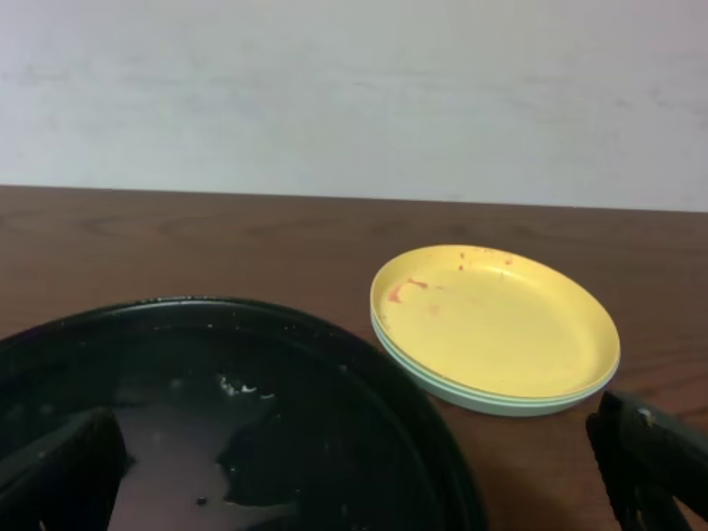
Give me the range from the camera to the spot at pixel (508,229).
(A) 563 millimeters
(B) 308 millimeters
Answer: A
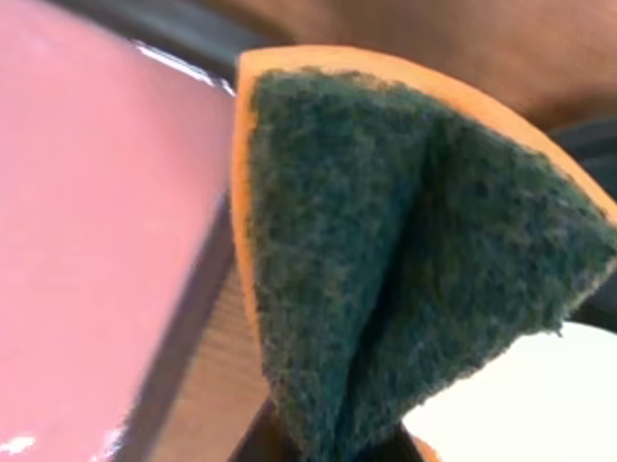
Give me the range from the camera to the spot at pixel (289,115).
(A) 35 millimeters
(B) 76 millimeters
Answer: B
